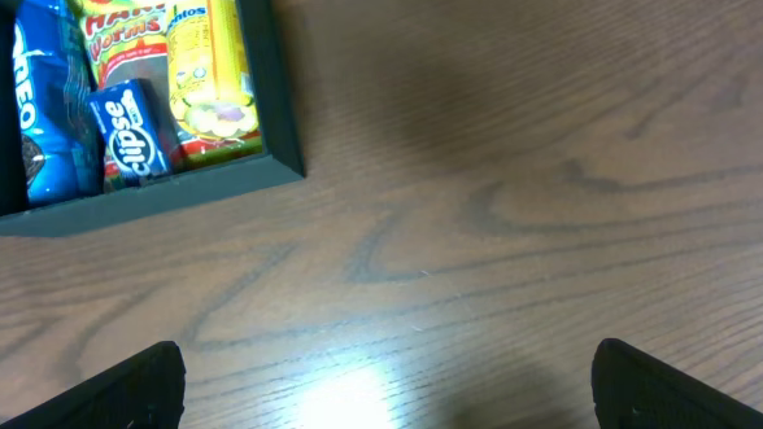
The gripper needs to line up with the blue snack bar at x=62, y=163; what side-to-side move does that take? About 8.8 in to the left, I think.
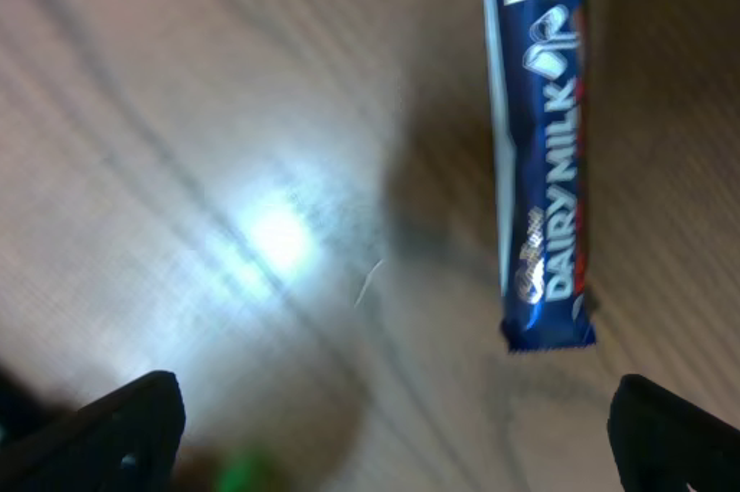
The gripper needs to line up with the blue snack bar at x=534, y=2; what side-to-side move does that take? About 1.7 in to the right, I think.
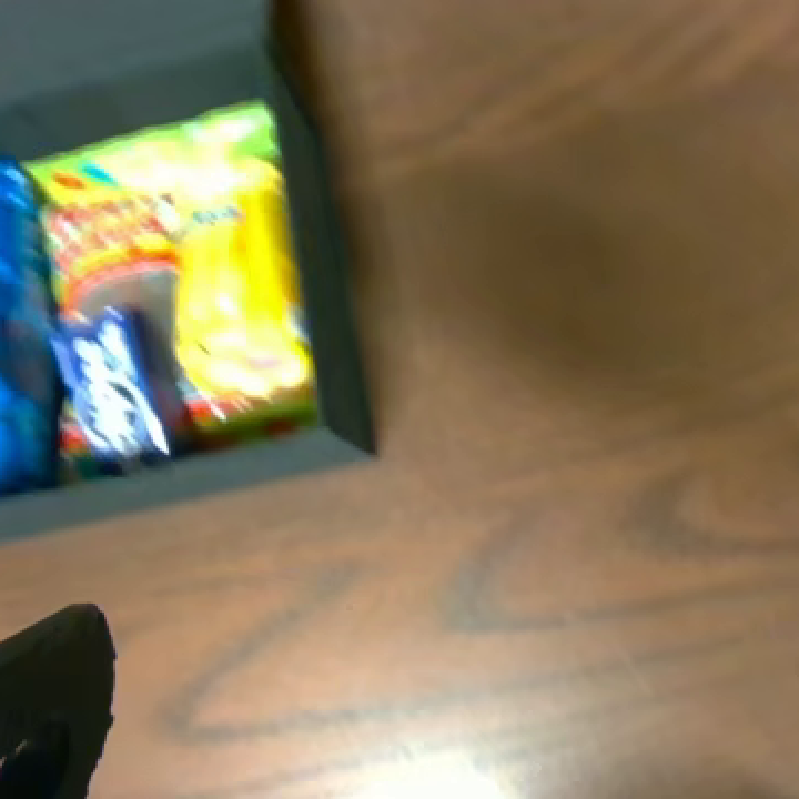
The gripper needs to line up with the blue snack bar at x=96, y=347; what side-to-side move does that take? About 6.0 in to the left, I think.
